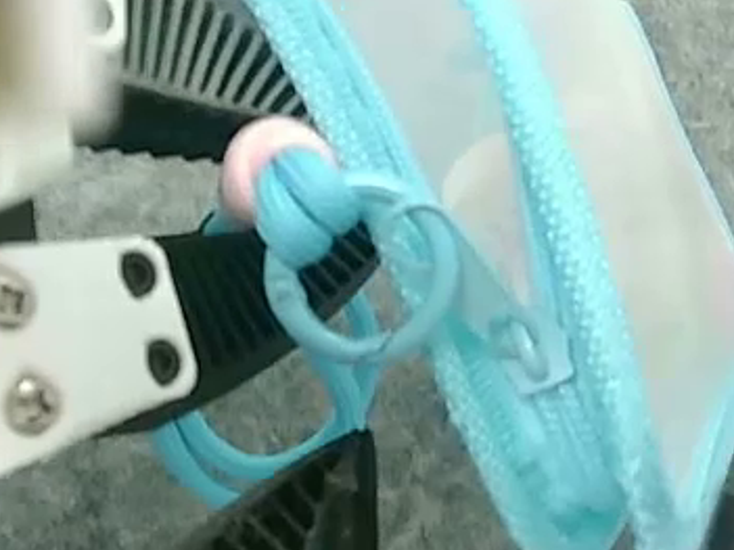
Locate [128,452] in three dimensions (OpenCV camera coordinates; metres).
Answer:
(-0.057, 0.043, 0.232)

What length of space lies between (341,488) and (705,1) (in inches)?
10.70

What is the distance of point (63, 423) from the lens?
0.096 m

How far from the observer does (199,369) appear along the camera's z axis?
0.389ft

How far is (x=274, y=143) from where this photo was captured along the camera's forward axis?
13.8 cm

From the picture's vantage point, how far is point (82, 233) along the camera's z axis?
249mm

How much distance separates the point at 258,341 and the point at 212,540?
3.3 centimetres

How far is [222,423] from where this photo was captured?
0.786ft

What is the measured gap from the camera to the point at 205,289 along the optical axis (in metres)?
0.125

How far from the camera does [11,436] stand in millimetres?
91

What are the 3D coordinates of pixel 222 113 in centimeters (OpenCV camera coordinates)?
(-2.1, -2.4, 14.5)

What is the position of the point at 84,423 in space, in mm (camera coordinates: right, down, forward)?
(-28, 15, 97)

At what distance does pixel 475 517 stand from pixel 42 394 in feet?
0.559

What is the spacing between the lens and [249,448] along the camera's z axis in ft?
0.782

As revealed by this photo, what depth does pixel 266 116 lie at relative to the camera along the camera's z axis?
14.6 centimetres
